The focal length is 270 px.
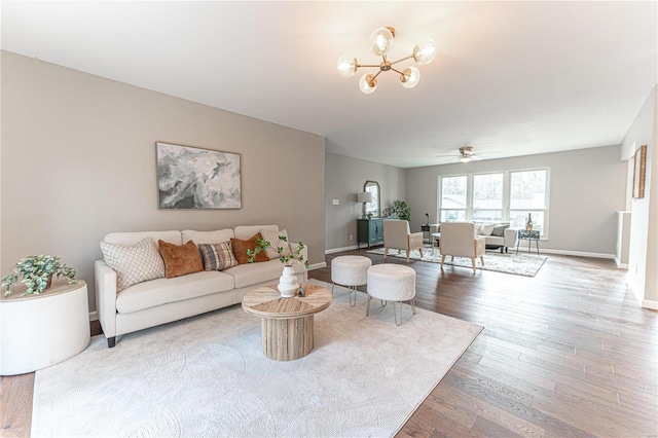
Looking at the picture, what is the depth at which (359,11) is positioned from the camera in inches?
73.6

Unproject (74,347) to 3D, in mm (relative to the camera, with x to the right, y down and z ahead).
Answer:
(-2024, 1018, 2178)

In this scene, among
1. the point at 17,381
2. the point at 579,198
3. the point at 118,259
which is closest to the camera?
the point at 17,381

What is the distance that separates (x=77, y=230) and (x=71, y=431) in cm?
202

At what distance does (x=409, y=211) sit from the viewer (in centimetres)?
923

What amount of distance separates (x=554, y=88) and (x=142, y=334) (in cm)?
503

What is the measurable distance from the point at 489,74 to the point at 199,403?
146 inches

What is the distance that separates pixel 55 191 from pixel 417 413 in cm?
361

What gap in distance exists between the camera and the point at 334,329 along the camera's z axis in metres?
2.66

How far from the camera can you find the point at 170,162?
3.34 m

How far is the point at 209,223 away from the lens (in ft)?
12.3

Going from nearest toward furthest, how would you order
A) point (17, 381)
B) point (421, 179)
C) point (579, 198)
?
point (17, 381), point (579, 198), point (421, 179)

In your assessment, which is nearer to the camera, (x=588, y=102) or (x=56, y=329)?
(x=56, y=329)

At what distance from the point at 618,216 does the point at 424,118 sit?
5.11 m

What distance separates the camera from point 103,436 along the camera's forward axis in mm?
1437

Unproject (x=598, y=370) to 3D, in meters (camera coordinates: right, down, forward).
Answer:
(1.97, 1.11, 2.00)

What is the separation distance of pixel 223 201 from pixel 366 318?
247 cm

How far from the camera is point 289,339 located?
2.12m

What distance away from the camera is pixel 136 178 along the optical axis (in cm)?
312

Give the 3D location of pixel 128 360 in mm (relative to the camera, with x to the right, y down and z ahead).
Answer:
(-1565, 1100, 2131)

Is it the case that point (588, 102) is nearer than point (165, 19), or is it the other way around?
point (165, 19)

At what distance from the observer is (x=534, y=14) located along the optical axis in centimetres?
190

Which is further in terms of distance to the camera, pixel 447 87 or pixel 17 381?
pixel 447 87
